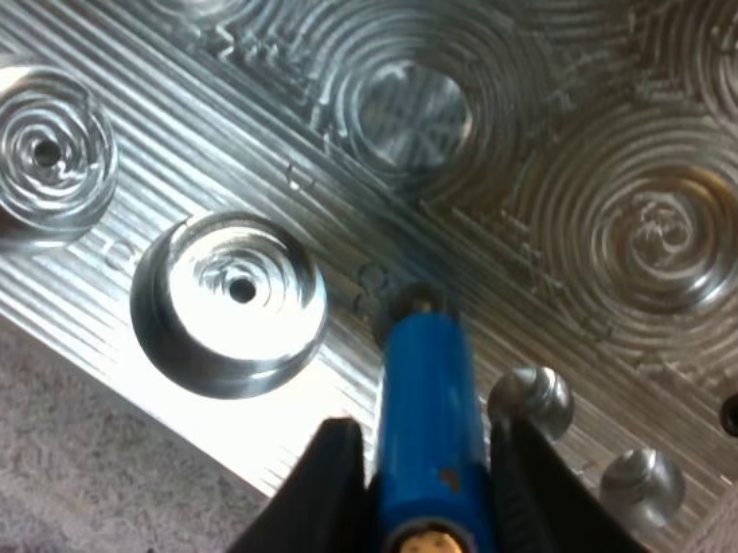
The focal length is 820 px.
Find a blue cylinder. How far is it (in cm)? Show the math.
Location: (430, 455)
Edges: (378, 435), (481, 432)
Size in pixels = √((481 − 378)² + (435 − 432)²) = 103 px
Physical size ≈ 1.5 cm
Distance = focal length × physical size / size in pixels = 820 × 1.5 / 103 = 11.9 cm
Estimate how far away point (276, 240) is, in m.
0.174
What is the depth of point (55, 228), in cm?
17.4
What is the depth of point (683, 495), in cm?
18.3
